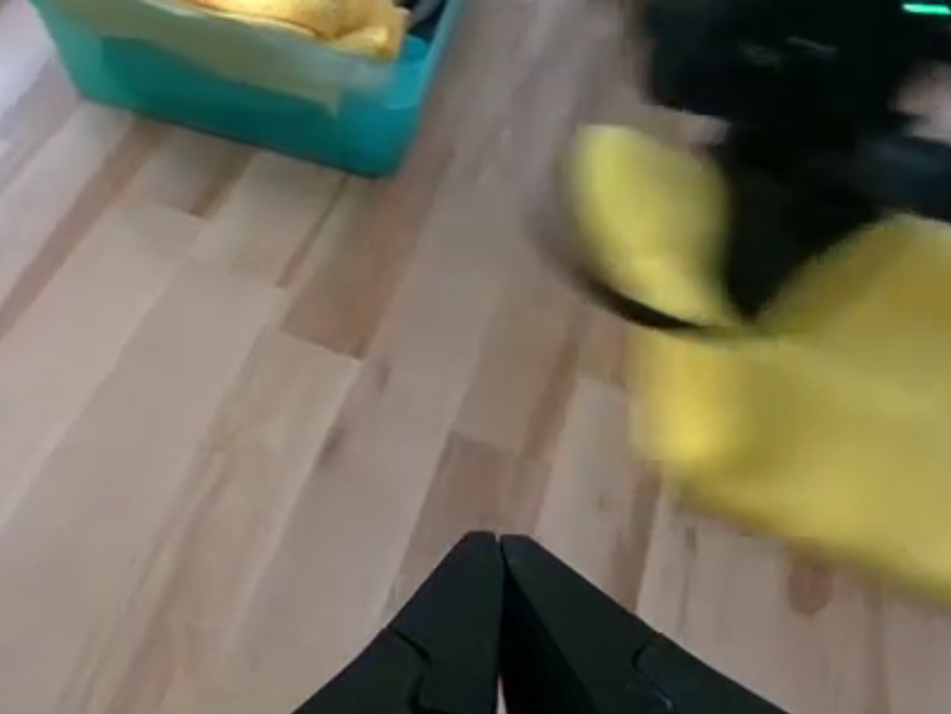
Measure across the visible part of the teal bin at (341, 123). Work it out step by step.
Physical span: about 17.2 cm
Edges: (77, 88), (429, 88)
Span in the image = 429 - 77 = 352 px
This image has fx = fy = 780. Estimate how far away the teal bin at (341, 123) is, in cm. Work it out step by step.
Distance = focal length * physical span / span in the image = 780 * 17.2 / 352 = 38.1 cm
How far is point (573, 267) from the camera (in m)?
0.368
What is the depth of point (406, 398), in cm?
32.0
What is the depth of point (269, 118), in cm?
36.2
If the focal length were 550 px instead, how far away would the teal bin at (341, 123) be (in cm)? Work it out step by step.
Distance = focal length * physical span / span in the image = 550 * 17.2 / 352 = 26.9 cm
